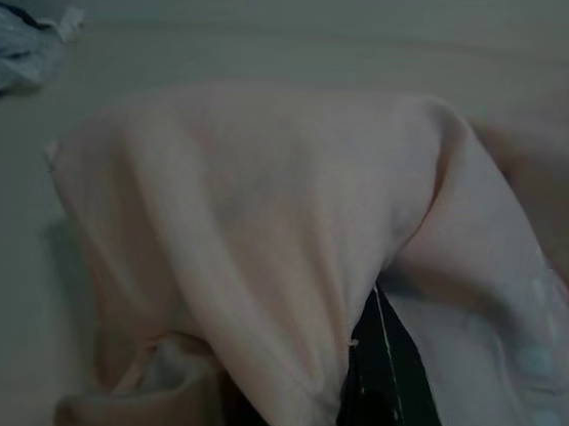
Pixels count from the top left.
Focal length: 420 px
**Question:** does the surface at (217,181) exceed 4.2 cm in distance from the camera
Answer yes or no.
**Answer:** Yes

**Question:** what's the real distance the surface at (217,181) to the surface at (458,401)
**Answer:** Approximately 7.2 cm

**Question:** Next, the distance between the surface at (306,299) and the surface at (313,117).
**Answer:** Approximately 4.7 cm

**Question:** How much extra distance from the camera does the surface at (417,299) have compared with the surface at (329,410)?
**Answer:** Approximately 3.8 cm

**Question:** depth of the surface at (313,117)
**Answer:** Approximately 9.7 cm

